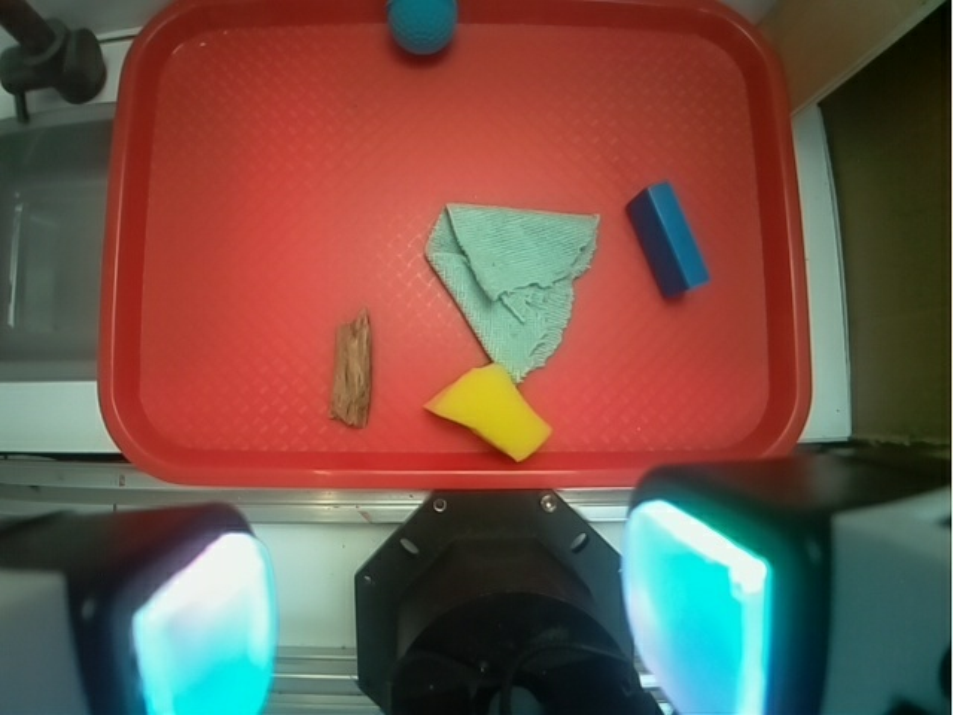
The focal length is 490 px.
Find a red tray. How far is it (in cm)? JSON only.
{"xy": [268, 179], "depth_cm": 28.7}
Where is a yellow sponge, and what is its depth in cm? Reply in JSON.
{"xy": [492, 413], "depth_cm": 25.3}
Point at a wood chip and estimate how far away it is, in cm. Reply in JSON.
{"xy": [353, 371], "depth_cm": 27.0}
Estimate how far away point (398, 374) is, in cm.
28.2
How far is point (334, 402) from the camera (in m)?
0.274
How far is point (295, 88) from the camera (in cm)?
29.1
